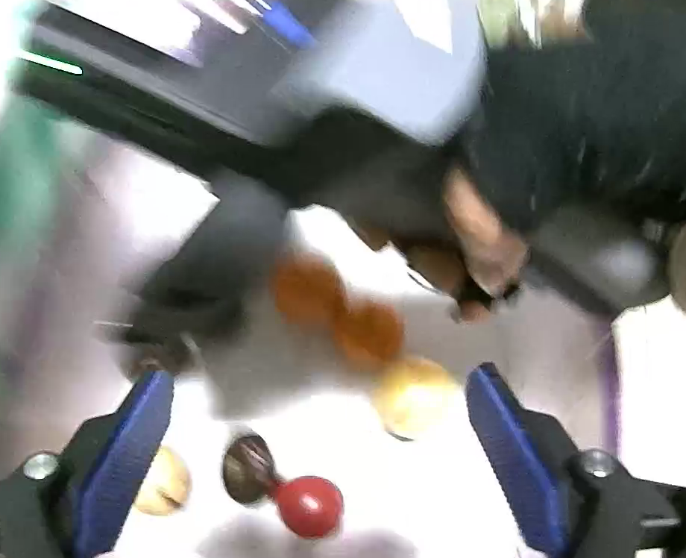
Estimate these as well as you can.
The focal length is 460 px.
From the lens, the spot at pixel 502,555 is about 9 inches away.
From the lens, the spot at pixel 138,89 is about 3 inches away.
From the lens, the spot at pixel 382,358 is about 10 inches away.
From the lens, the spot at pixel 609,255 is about 5 inches away.
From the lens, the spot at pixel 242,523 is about 10 inches away.
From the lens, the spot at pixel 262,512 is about 10 inches away.
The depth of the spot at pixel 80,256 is 9 inches.
